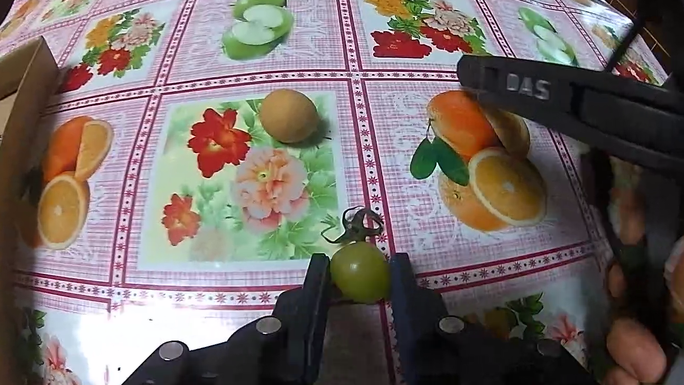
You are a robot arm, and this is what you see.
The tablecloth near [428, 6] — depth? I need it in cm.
The distance from the camera to the tablecloth near [428, 6] is 23.1 centimetres.
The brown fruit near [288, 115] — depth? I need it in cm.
The distance from the camera to the brown fruit near [288, 115] is 14.2 centimetres.
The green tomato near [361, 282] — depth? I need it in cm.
The distance from the camera to the green tomato near [361, 282] is 11.2 centimetres.
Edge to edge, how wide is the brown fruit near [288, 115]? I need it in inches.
Side to side, the width of the brown fruit near [288, 115] is about 1.1 inches.
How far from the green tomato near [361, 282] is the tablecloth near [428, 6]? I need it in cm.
The direct distance between the tablecloth near [428, 6] and the green tomato near [361, 282] works out to 21.9 centimetres.
